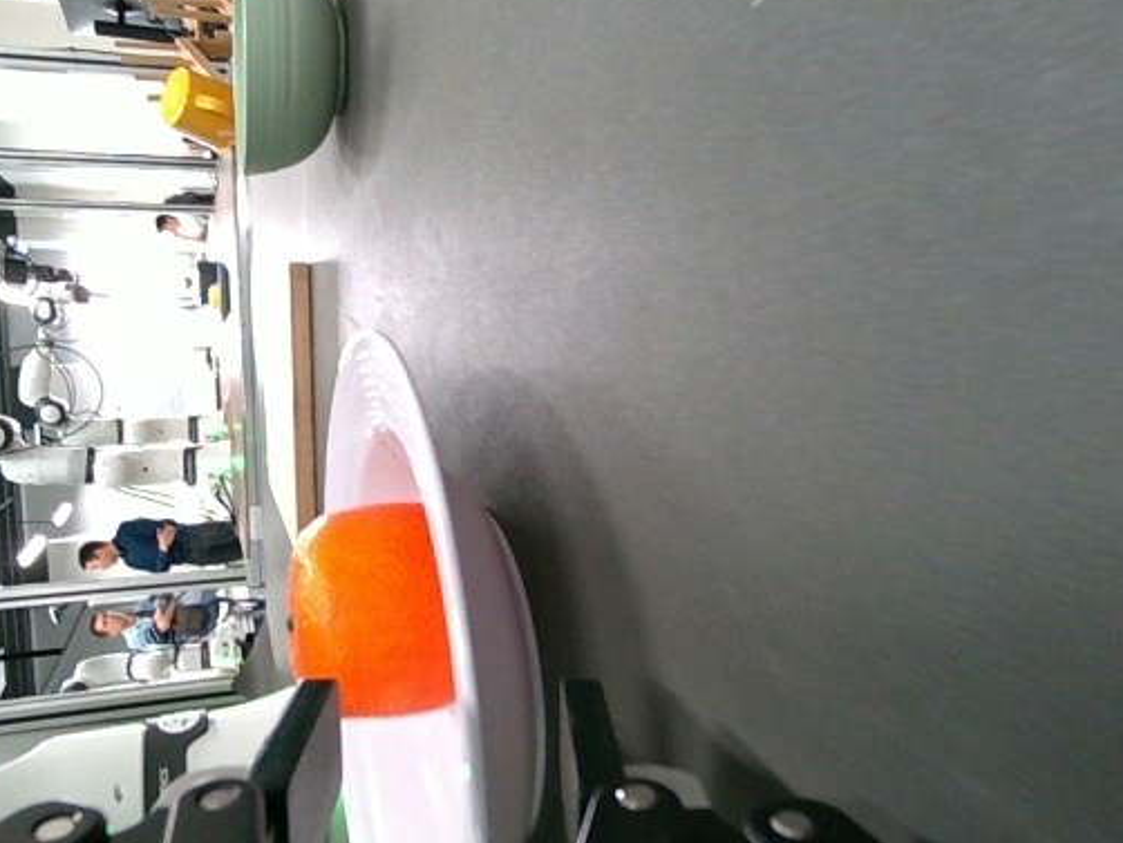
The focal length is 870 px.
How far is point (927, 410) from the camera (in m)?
0.104
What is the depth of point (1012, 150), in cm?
9.2
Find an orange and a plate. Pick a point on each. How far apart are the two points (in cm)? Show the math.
Orange: pixel (367, 600), depth ≈ 21.9 cm
Plate: pixel (441, 783), depth ≈ 28.2 cm
Difference across the image ≈ 7.4 cm
Depth difference = 28.2 − 21.9 = 6.3 cm
Total distance = √(difference across the image² + depth difference²) = √(7.4² + 6.3²) = 9.7 cm
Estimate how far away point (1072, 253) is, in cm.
8.5
